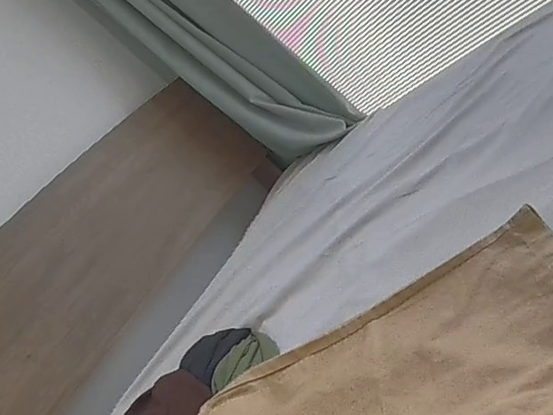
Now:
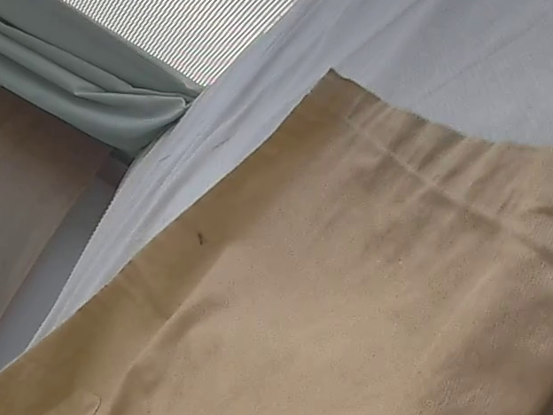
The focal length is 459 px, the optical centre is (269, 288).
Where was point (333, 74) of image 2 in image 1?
[529, 207]
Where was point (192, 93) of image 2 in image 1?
[353, 118]
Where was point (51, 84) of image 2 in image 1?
[229, 87]
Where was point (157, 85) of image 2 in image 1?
[321, 104]
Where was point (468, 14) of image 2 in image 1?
out of view
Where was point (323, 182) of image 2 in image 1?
[514, 270]
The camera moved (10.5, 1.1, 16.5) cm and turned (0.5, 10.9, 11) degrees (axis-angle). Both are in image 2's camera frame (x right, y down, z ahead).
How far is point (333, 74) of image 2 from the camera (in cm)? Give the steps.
Same point in image 1: (529, 207)
Lens distortion: too large to triangulate
Depth by eye ≈ 25.2 cm
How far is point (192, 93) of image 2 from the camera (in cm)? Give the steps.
Same point in image 1: (353, 118)
Lens distortion: too large to triangulate
Depth by eye ≈ 117.2 cm
